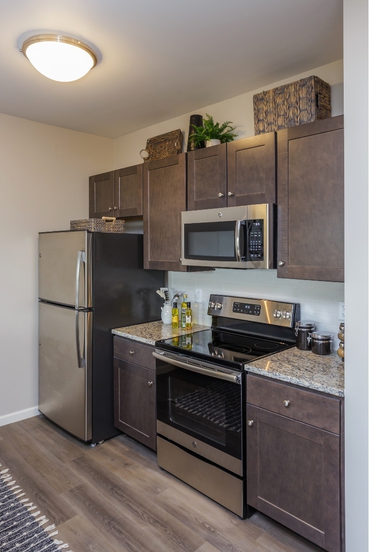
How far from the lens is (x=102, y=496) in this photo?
2.30m

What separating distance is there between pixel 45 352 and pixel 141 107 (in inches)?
85.1

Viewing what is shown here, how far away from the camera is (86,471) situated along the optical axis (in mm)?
2562

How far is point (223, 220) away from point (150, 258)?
32.9 inches

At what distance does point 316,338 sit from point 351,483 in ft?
2.46

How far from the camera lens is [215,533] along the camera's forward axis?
1974 millimetres

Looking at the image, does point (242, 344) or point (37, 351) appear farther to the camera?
point (37, 351)

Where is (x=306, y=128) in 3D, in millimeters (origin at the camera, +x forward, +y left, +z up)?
(1987, -630, 764)

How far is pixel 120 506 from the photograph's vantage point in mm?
2201

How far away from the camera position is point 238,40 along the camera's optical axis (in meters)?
2.03

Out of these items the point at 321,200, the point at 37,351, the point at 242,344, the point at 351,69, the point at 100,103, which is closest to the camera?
the point at 351,69

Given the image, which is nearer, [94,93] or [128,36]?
[128,36]

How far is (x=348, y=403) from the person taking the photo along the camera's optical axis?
5.25ft

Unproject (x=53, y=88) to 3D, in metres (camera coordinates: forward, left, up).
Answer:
(2.58, 0.88, 1.27)

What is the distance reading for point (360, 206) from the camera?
1.53m

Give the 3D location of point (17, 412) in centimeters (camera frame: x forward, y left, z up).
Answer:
(330, 144, -118)

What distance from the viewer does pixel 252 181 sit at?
2.24m

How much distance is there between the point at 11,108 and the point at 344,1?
2.47m

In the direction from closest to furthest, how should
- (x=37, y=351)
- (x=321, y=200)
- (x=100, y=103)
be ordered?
(x=321, y=200) < (x=100, y=103) < (x=37, y=351)

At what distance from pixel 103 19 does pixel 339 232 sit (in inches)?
60.4

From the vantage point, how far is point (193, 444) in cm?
227

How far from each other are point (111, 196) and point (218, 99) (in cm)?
121

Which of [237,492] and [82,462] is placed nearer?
[237,492]
